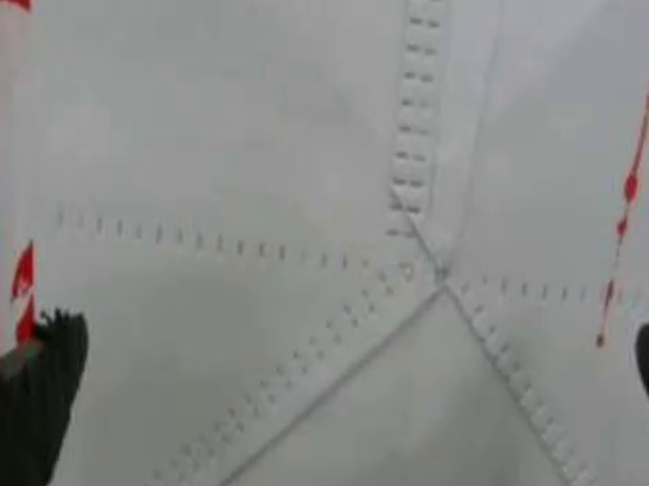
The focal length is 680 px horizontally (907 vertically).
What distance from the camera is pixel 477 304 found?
166 mm

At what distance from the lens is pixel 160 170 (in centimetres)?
16.2

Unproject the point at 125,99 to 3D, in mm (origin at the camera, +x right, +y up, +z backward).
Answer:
(-46, 25, -160)

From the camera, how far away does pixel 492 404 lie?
0.17 metres

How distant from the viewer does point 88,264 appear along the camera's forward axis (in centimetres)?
16.6

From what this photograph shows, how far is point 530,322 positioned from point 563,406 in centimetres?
2.0

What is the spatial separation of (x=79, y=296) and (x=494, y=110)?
0.345ft

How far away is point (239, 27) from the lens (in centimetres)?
15.7

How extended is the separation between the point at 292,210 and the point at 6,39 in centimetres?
7.4

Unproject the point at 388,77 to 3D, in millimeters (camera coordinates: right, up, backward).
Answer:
(14, 28, -158)

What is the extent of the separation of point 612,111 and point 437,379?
0.203 feet

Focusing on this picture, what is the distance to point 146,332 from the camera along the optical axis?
0.551 feet

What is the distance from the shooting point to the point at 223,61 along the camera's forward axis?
158 millimetres

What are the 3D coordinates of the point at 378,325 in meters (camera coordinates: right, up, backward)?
(0.013, -0.016, -0.166)

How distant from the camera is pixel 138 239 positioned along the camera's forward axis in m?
0.17

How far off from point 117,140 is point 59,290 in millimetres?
33

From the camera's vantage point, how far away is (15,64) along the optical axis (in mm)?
162

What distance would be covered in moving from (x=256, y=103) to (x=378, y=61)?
0.03 meters
